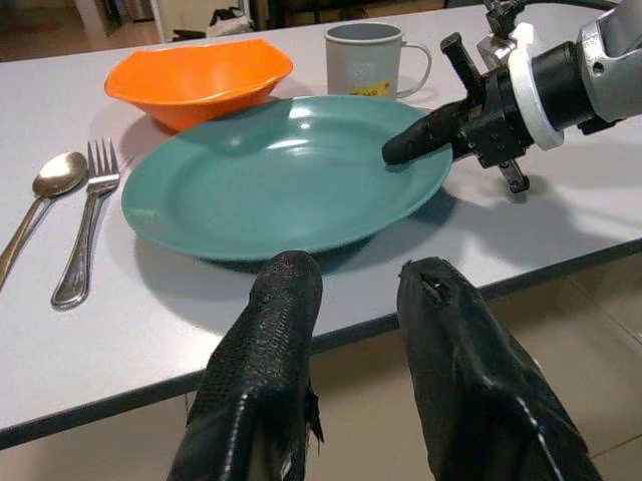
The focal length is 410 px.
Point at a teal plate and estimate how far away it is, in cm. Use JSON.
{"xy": [264, 180], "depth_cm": 32.9}
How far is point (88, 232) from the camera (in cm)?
28.2
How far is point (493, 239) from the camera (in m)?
0.27
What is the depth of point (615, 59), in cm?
20.1
